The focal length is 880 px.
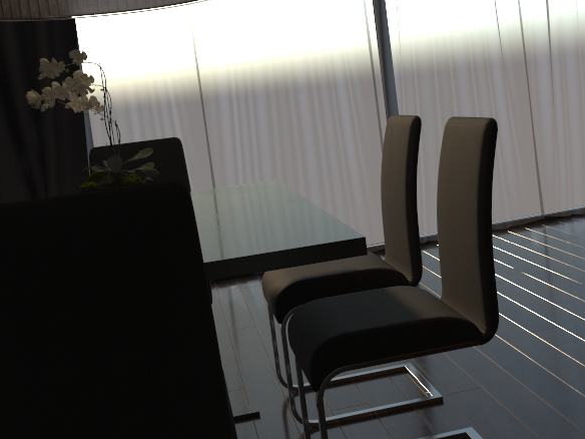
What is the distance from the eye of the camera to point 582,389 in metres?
2.90

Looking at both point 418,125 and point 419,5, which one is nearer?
point 418,125

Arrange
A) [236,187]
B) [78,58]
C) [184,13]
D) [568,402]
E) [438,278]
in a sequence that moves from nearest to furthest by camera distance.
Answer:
[78,58]
[568,402]
[236,187]
[438,278]
[184,13]

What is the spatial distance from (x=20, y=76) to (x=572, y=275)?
3.12 m

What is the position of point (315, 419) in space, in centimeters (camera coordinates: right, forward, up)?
(8, 301, -66)

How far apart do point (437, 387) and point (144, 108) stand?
282cm

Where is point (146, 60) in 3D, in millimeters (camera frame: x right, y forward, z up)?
(-848, 5221, 932)

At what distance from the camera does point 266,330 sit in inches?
166

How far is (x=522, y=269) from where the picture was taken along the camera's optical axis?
15.4 ft

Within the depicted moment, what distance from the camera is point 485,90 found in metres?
5.74

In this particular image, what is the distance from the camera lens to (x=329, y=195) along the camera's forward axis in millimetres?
5579

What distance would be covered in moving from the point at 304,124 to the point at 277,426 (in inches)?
110

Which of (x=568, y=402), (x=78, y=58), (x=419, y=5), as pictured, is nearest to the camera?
(x=78, y=58)

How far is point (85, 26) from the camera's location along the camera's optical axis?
513 cm

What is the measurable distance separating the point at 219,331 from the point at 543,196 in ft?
8.84

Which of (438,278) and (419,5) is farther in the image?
(419,5)

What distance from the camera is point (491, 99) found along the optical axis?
5.74m

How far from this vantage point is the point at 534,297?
411cm

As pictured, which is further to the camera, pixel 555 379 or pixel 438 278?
pixel 438 278

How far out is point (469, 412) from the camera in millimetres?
2860

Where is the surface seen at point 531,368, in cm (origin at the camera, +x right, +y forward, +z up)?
(86, 317, -54)

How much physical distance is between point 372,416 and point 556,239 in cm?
280

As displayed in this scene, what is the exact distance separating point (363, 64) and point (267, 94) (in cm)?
66
